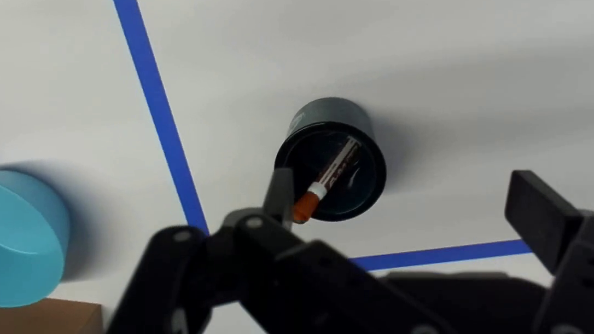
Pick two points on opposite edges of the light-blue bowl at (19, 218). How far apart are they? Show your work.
Physical size ≈ 15.9 cm
Edges: (19, 172), (19, 305)
Size in the image = 305 - 172 = 133 px
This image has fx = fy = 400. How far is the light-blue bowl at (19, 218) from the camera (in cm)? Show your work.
Distance = focal length · physical size / size in the image = 400 · 15.9 / 133 = 47.8 cm
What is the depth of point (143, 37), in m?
0.418
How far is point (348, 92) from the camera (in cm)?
43.3
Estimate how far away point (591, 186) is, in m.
0.468
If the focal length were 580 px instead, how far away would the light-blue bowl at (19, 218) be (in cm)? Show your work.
Distance = focal length · physical size / size in the image = 580 · 15.9 / 133 = 69.3 cm
